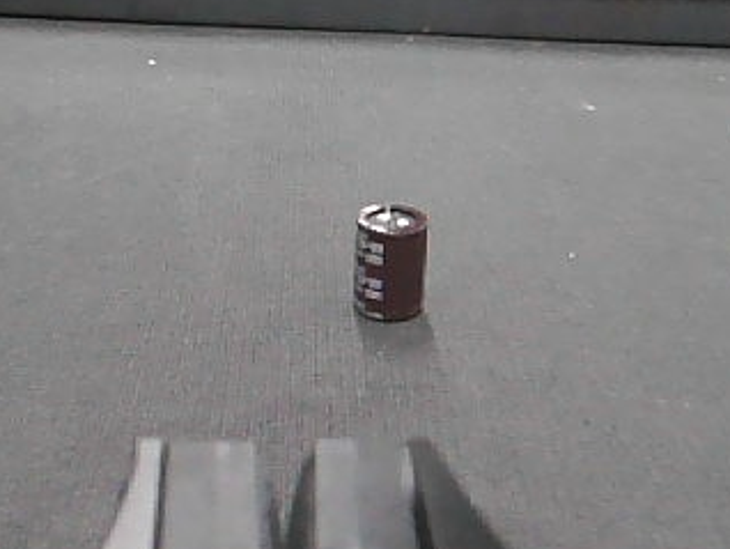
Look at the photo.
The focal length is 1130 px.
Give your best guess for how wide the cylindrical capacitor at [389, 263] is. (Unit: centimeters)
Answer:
2.9 centimetres
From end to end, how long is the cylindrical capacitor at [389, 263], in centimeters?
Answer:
4.9 centimetres
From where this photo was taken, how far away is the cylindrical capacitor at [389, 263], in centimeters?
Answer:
45.9 centimetres
